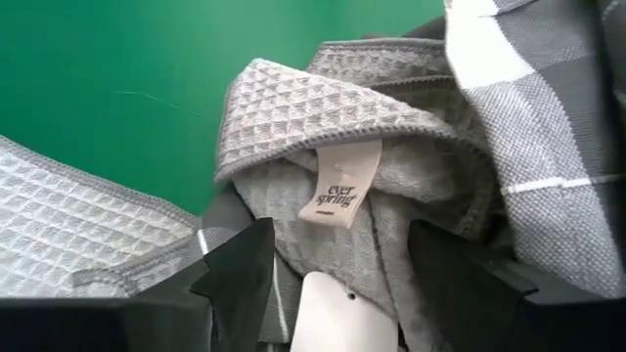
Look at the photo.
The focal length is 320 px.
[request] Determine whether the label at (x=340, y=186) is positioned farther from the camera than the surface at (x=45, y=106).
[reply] No
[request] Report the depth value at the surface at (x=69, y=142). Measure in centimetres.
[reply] 16.2 centimetres
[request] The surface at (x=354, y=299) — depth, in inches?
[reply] 4.4 inches
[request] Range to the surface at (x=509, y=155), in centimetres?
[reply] 7.3 centimetres
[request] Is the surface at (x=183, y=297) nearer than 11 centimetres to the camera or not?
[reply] Yes
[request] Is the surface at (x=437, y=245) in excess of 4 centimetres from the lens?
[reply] Yes
